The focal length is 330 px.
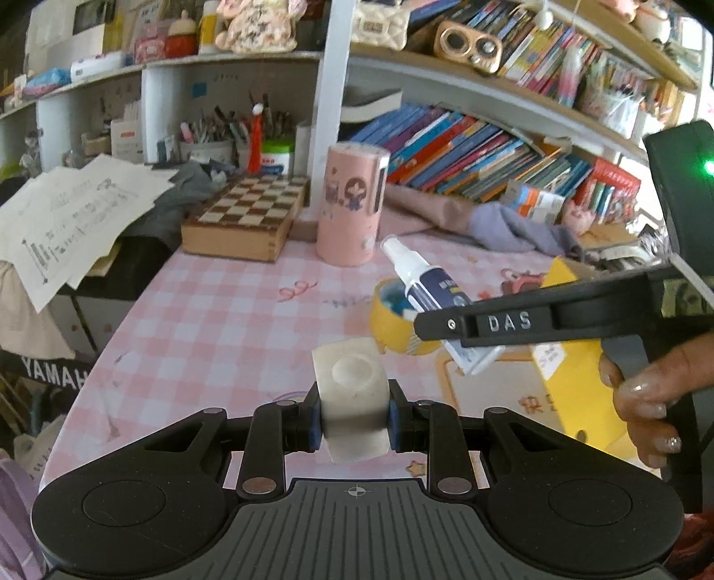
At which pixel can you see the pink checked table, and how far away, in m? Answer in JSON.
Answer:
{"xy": [213, 321], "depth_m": 0.350}

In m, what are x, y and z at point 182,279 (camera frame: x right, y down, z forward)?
(-0.235, -0.037, 0.400)

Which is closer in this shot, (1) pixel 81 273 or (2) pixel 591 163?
(1) pixel 81 273

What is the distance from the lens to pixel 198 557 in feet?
0.124

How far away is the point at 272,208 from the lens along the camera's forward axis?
19.49 inches

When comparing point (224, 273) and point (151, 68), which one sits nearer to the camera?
point (224, 273)

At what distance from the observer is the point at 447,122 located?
2.013 feet

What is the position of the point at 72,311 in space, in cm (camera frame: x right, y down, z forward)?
(-98.2, 1.2, 82.8)

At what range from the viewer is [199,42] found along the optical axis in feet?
1.502

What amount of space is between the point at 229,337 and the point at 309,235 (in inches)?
9.82

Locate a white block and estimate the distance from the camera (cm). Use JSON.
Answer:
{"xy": [351, 392], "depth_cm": 12.0}

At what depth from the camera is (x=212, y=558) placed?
0.038 metres

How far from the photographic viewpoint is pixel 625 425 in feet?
0.681

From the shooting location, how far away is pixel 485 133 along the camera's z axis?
624mm

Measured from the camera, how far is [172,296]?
371 mm

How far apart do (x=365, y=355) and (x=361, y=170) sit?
0.322 m

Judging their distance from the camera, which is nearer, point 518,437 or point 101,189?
point 518,437

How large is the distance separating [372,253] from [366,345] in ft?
1.216

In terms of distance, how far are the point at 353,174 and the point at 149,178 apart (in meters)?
0.372
